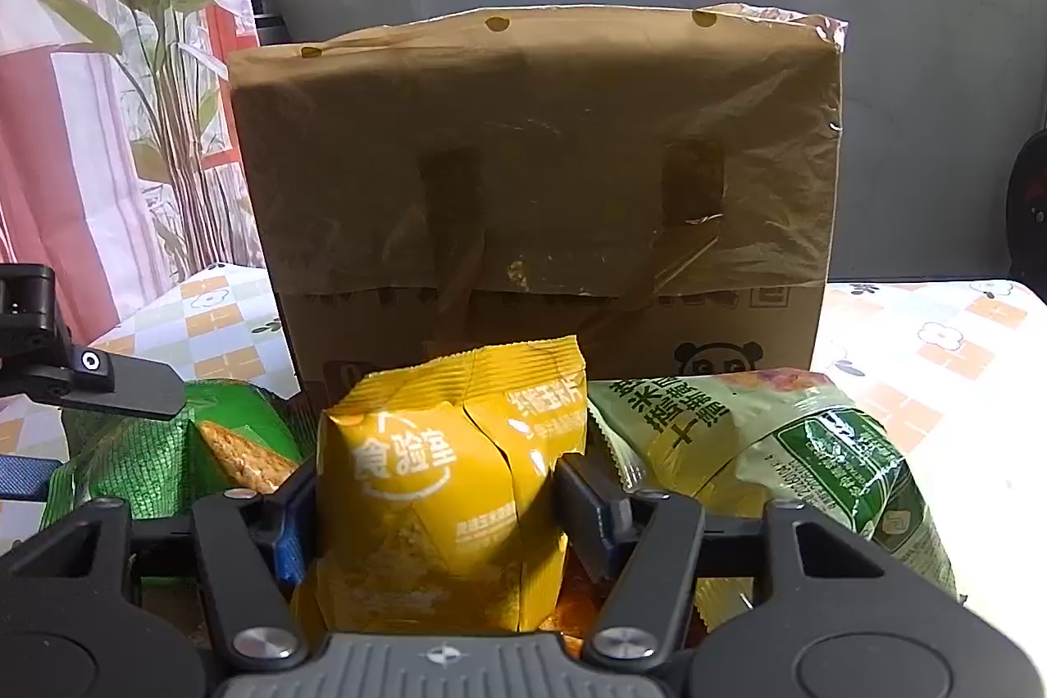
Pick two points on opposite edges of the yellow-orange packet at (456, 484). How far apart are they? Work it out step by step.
Actual size ≈ 4.3 cm
Endpoints: (318, 481), (545, 486)
Size in pixels = √((545 - 318)² + (486 - 481)²) = 227 px
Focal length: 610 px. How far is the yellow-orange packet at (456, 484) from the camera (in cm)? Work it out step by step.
Depth = focal length × actual size / size in pixels = 610 × 4.3 / 227 = 11.6 cm
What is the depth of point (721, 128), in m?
0.231
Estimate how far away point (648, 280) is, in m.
0.268
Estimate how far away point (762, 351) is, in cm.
27.6
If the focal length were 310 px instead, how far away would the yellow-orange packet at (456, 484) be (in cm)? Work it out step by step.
Depth = focal length × actual size / size in pixels = 310 × 4.3 / 227 = 5.9 cm
